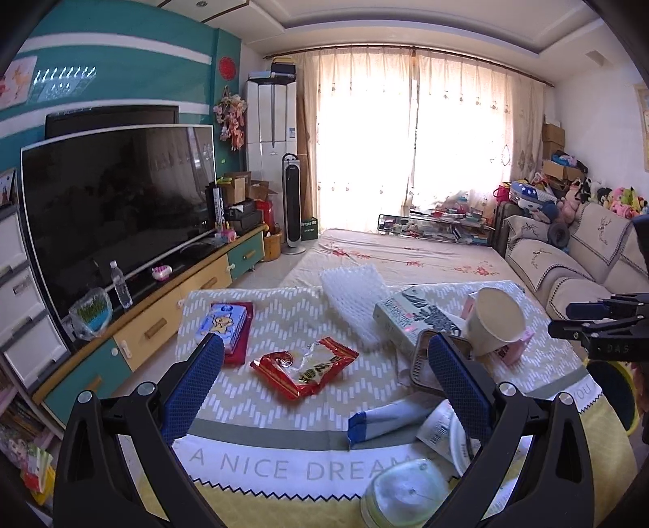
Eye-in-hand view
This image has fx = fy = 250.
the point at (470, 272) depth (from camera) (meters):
1.65
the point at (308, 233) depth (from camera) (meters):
2.63
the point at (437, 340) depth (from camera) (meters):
0.10
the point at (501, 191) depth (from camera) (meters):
2.07
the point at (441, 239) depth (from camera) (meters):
2.26
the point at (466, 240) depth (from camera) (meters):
2.18
